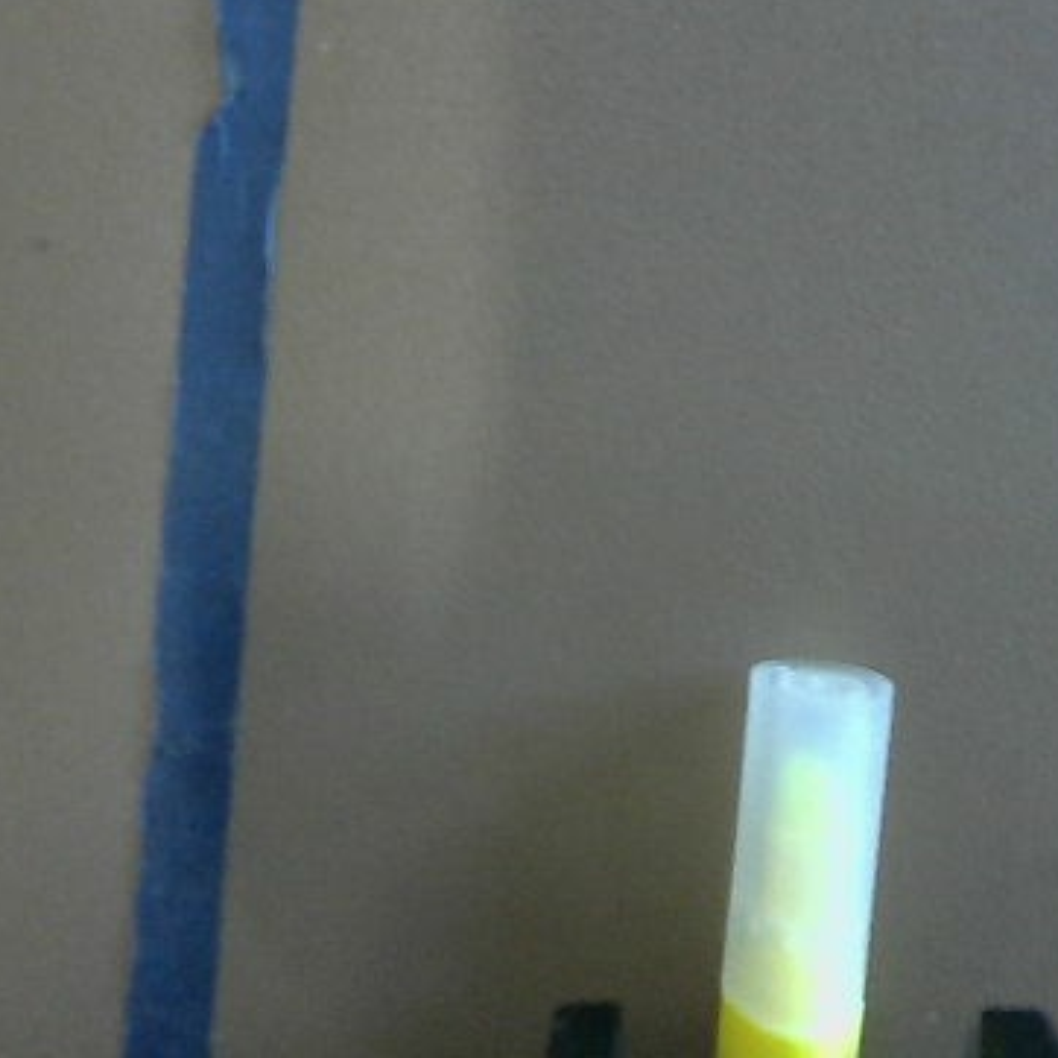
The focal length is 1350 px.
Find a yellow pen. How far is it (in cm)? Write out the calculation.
Position in the image: (816, 729)
Edges: (736, 856), (876, 869)
Span in the image = sqrt((876 - 736)^2 + (869 - 856)^2) = 141 px
True span: about 1.5 cm
Distance = focal length * true span / span in the image = 1350 * 1.5 / 141 = 14.4 cm
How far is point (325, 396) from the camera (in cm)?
15.2
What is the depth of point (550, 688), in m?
0.153
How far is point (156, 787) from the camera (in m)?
0.152
